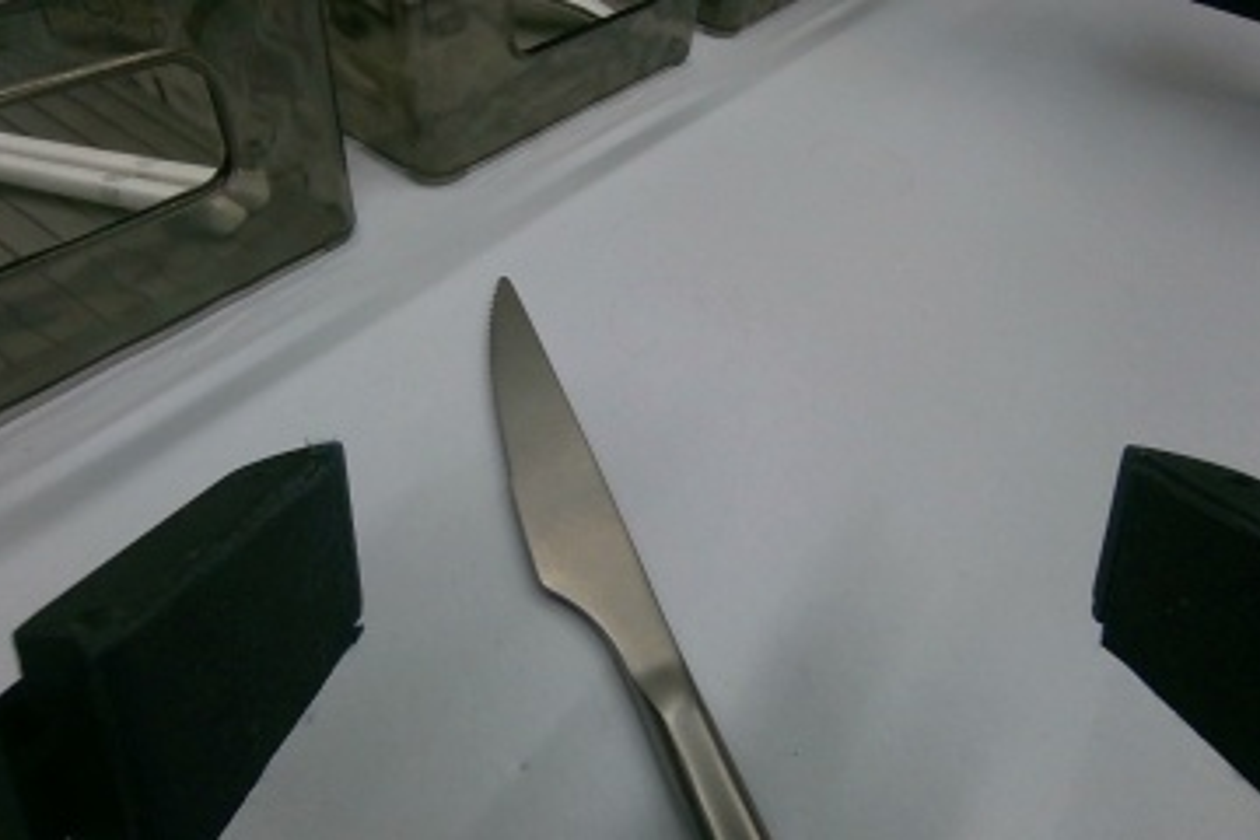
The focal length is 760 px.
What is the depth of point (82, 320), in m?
0.164
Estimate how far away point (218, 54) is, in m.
0.160
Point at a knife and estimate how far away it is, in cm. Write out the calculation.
Position in the image: (589, 568)
Opposite edges: (555, 594), (638, 557)
Apparent size = sqrt((638 - 555)**2 + (594 - 557)**2) = 91 px
True size ~ 1.9 cm
Depth = focal length * true size / apparent size = 760 * 1.9 / 91 = 15.9 cm
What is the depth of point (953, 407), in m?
0.205
